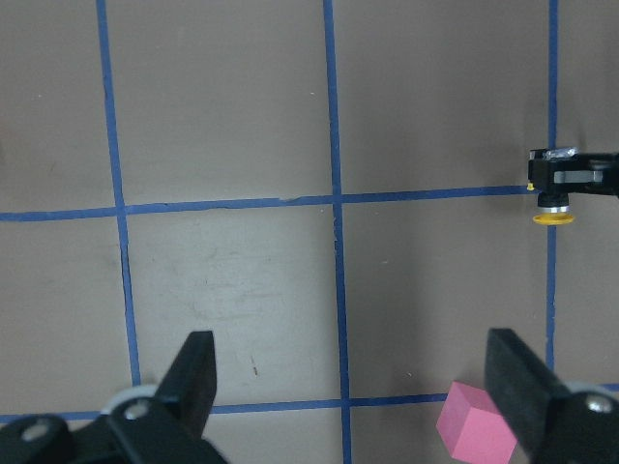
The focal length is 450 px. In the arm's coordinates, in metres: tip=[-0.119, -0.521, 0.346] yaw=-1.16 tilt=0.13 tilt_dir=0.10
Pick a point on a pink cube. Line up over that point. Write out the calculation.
Pink cube: pixel (478, 437)
Spot straight below the gripper: (323, 239)
Gap right in the picture ≈ 0.154 m
Gap up in the picture ≈ -0.200 m
Picture right, in the arm's axes = (cos(yaw), sin(yaw)) = (cos(-1.16), sin(-1.16)) = (0.399, -0.917)
Picture up, in the arm's axes = (-sin(yaw), cos(yaw)) = (0.917, 0.399)
Move = gap right × picture right + gap up × picture up = 0.154 × (0.399, -0.917) + (-0.200) × (0.917, 0.399) = (-0.122, -0.221) m
Goal = tip + move = (-0.119, -0.521) + (-0.122, -0.221) = (-0.241, -0.742) m
Distance to move = √((-0.122)² + (-0.221)²) = 0.252 m
Lined up to begin with (within 0.02 m)? 0.252 ≥ 0.02, so no
